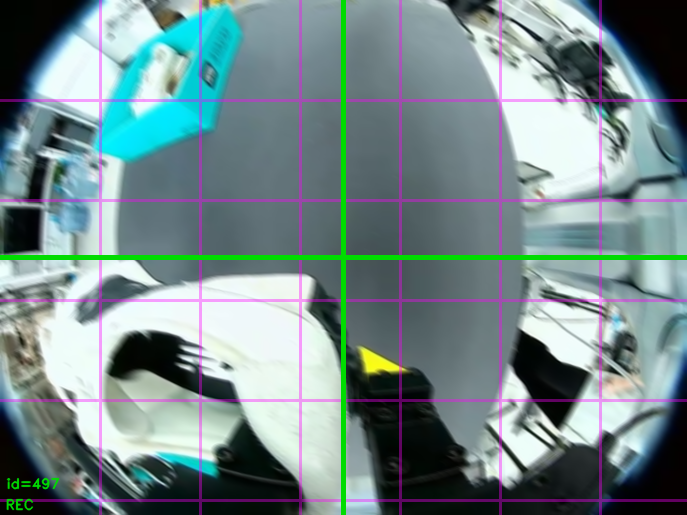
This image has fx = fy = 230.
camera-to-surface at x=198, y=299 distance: 8 cm
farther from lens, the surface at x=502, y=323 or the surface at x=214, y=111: The surface at x=502, y=323
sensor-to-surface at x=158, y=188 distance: 36 cm
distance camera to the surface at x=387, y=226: 37 cm
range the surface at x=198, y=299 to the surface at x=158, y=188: 48 cm
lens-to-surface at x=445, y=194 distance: 37 cm
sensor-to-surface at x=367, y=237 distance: 37 cm
